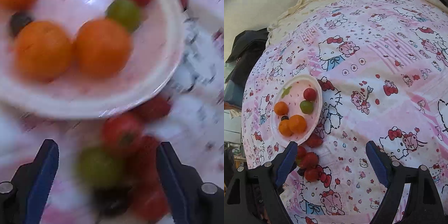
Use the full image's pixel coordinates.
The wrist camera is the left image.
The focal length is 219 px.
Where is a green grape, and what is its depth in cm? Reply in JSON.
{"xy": [123, 13], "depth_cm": 18.1}
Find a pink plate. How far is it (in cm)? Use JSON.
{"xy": [162, 82], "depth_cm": 16.2}
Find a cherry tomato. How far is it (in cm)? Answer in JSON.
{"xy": [123, 132], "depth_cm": 12.8}
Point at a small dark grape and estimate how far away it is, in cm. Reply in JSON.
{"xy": [20, 22], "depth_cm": 16.1}
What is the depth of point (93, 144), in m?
0.155
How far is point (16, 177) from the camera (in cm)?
8.1
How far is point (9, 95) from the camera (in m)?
0.131
